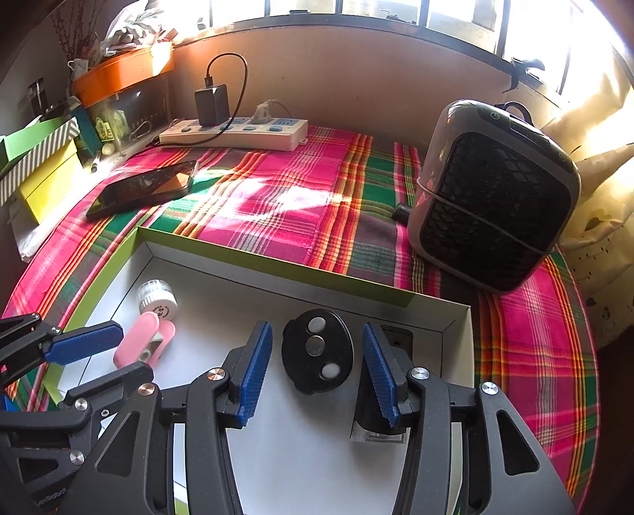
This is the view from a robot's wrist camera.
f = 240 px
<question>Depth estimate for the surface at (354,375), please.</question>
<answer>About 12.9 cm</answer>
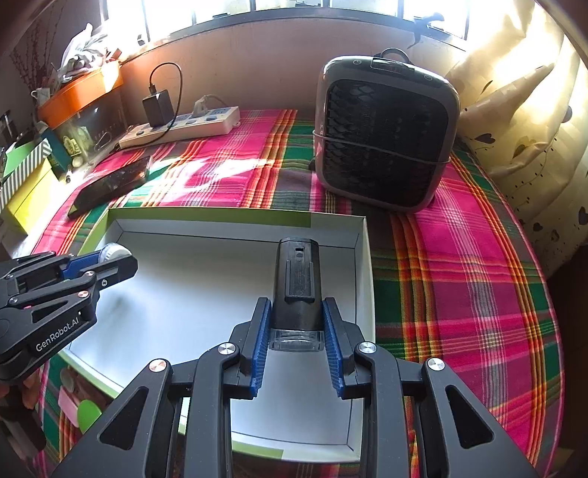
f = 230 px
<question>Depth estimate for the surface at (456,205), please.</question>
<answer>About 21.7 cm</answer>
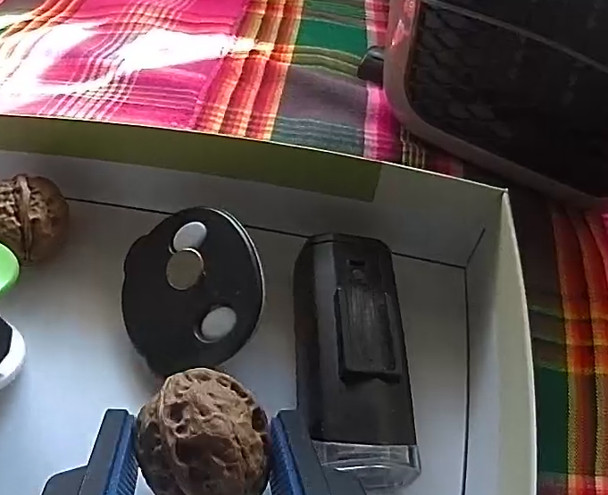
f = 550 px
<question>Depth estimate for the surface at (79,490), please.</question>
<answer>About 8.3 cm</answer>
